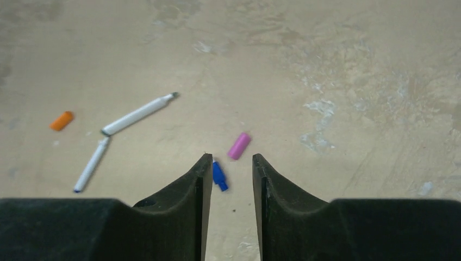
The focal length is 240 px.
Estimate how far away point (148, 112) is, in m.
0.292
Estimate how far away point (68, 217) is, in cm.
3.3
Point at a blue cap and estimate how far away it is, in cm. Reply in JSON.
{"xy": [218, 175], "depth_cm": 25.8}
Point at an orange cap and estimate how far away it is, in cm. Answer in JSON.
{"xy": [64, 119], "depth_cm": 31.4}
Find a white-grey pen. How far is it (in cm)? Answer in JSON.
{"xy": [85, 176], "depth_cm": 29.9}
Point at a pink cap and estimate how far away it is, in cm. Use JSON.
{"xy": [244, 140], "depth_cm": 26.1}
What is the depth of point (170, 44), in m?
0.299
